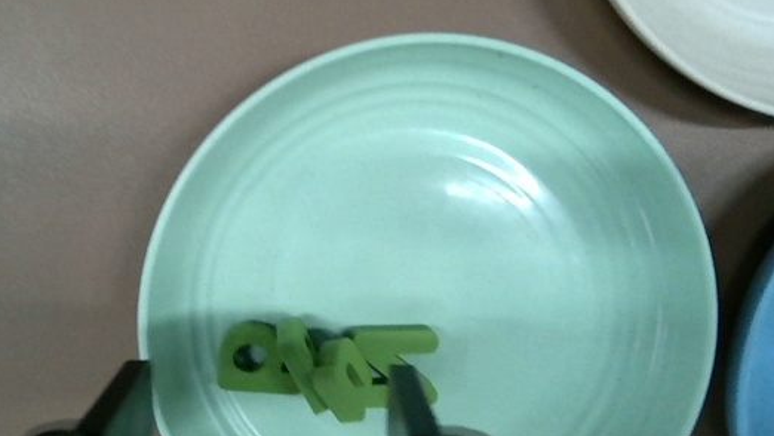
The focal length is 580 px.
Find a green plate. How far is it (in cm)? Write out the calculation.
Pixel: (454, 184)
Edges: (139, 316), (705, 242)
Size in pixels = sqrt((705 - 139)^2 + (316 - 242)^2) = 571 px
True size: about 19.5 cm
Distance from the camera = focal length * true size / size in pixels = 580 * 19.5 / 571 = 19.8 cm
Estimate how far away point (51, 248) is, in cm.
21.8
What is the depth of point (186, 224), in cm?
19.8
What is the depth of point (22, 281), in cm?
21.8
